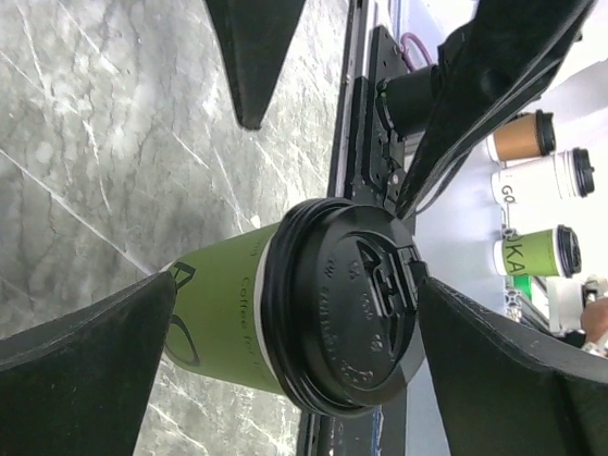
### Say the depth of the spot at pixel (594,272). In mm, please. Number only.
937

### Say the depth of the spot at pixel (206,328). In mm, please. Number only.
176

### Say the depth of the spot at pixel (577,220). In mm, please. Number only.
954

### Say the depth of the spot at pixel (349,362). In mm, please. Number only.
149

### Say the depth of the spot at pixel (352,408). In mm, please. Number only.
159

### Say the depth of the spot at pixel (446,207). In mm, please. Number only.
582

